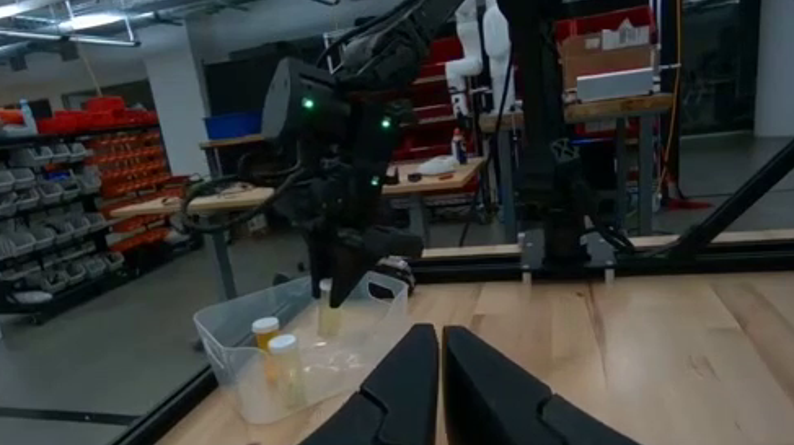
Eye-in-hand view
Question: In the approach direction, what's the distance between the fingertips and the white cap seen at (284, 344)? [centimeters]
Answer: ~32.6 centimeters.

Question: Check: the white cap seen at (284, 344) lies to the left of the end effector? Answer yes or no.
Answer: Yes.

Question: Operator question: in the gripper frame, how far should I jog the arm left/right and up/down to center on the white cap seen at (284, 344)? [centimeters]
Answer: Left by 11.4 centimeters, then down by 17.7 centimeters.

